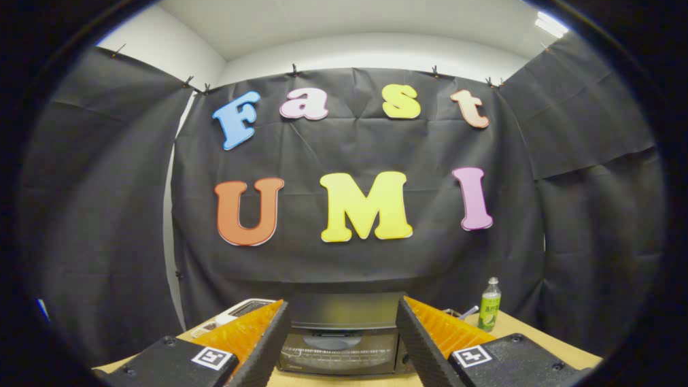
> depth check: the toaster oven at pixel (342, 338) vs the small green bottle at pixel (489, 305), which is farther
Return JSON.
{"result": "small green bottle"}
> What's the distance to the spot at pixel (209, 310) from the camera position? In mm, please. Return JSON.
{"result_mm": 726}
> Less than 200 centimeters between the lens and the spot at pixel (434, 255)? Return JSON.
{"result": true}
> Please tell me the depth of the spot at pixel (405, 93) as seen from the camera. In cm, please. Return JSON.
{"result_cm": 104.4}
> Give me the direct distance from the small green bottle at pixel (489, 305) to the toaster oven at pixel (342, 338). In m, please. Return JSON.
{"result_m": 0.437}
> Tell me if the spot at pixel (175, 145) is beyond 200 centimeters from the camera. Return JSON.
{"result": false}
